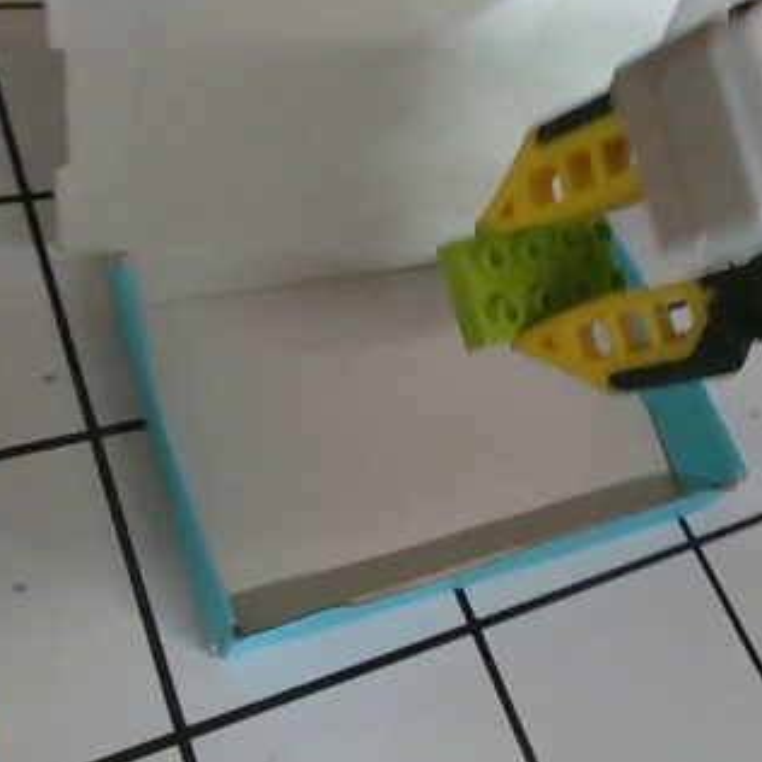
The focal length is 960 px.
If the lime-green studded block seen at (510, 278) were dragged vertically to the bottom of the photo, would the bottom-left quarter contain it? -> No
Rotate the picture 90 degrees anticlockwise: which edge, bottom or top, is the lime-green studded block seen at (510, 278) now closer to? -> Top
